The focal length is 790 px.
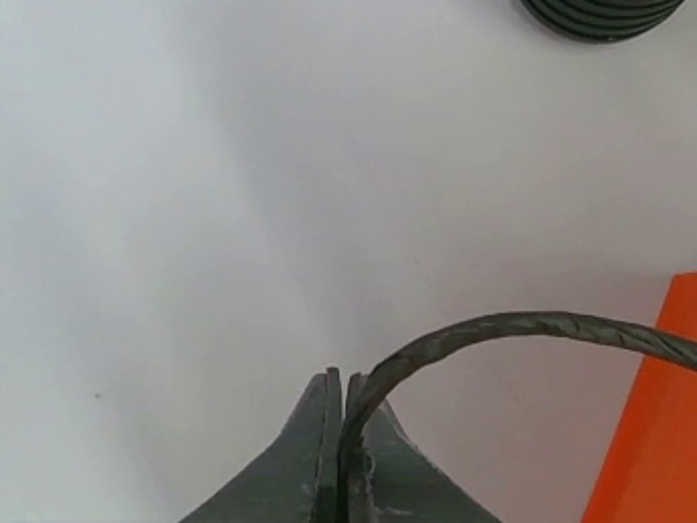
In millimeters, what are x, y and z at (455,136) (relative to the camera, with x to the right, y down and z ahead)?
(52, -61, 388)

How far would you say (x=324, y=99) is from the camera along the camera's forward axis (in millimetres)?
395

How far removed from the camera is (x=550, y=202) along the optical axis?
1.254ft

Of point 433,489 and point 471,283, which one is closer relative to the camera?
point 433,489

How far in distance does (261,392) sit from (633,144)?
217 mm

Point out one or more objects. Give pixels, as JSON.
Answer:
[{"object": "cord handle", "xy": [609, 342]}]

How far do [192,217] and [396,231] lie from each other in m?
0.102

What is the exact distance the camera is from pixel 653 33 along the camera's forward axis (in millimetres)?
383

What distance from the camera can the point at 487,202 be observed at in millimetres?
385

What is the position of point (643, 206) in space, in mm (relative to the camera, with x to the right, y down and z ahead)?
(142, -26, 378)

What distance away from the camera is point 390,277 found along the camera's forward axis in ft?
1.268

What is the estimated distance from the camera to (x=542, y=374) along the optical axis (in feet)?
1.237

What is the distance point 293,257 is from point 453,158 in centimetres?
9.2

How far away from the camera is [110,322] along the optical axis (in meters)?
0.397

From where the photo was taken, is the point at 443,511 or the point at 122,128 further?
the point at 122,128

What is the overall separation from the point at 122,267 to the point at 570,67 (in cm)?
24.3

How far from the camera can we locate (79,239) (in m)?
0.401
